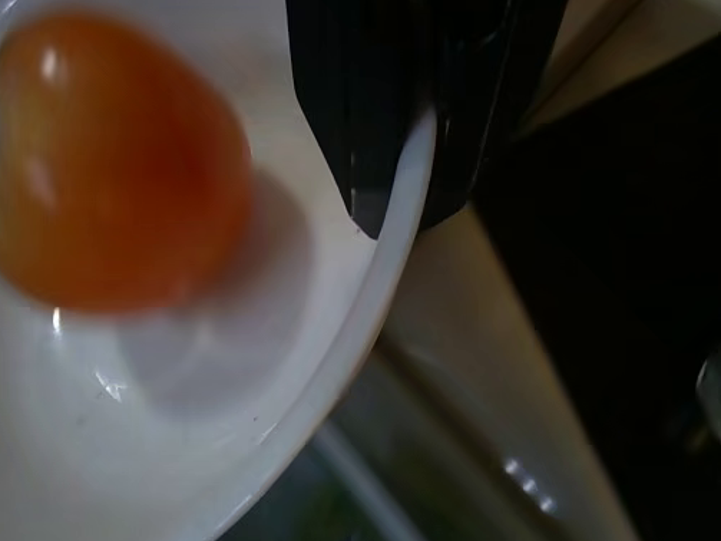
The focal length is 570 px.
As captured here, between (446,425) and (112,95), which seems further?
(446,425)

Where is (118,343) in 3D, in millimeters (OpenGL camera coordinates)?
(-67, -20, -155)

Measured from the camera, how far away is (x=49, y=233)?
0.109 meters

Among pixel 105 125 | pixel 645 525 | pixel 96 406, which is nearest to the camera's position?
pixel 105 125

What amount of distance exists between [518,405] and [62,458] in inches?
22.41

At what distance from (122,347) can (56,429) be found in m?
0.026

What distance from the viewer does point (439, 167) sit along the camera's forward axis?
0.078 metres

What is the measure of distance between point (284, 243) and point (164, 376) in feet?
0.159

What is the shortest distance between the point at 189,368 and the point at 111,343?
29 mm

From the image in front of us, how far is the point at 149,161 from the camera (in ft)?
0.366

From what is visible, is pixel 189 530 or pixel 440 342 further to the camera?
pixel 440 342

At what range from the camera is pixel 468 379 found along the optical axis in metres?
0.673

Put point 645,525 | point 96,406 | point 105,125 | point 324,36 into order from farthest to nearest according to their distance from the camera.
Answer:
point 645,525 > point 96,406 > point 105,125 > point 324,36

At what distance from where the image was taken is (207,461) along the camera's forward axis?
0.402 ft

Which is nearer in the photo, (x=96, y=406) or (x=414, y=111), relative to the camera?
(x=414, y=111)

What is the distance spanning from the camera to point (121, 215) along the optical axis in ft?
0.367

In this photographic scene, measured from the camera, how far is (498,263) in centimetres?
69.3

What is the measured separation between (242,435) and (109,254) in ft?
0.156

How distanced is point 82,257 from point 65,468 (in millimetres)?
58

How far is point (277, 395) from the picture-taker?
0.403ft

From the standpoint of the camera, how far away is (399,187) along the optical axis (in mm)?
75

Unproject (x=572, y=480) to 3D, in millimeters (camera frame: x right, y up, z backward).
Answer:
(222, -219, -587)

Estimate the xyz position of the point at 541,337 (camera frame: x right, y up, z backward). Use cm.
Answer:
(20.4, -7.7, -64.3)
